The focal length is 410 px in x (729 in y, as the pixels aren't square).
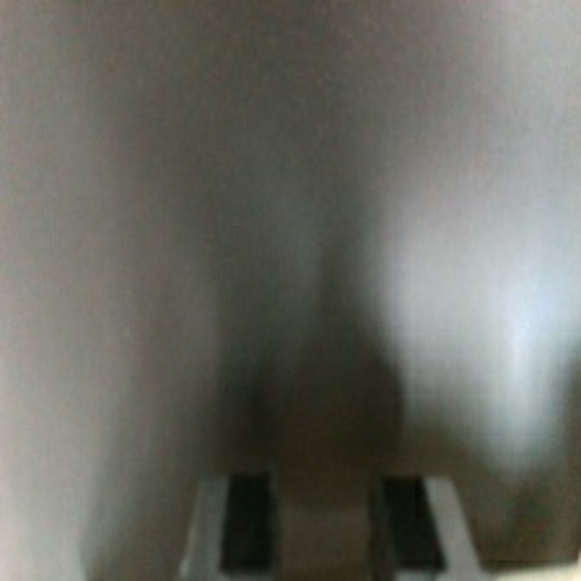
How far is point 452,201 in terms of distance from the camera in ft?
0.246

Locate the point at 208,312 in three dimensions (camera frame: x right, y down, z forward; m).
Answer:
(-0.016, 0.003, 0.078)

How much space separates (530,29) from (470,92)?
0.034ft

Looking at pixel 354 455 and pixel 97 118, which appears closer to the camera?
pixel 97 118

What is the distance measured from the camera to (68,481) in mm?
88

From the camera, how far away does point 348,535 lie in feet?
0.318

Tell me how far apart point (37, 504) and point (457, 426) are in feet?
0.301

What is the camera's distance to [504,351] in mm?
85

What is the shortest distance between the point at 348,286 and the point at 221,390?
0.028 m

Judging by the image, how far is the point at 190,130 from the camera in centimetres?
6.9

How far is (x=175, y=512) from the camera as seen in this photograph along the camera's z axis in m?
0.092

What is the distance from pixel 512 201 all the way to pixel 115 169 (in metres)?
0.071

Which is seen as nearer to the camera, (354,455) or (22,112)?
(22,112)

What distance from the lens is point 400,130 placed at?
7.1 cm

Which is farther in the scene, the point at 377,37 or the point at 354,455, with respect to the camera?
the point at 354,455

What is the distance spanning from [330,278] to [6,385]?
0.064 meters

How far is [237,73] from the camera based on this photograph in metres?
0.067

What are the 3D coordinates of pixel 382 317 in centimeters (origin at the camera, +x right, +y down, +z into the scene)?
(1.7, 0.4, 8.1)

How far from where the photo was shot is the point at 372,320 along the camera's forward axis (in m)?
0.081

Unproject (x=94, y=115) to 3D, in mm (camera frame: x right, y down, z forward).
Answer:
(-33, -16, 67)
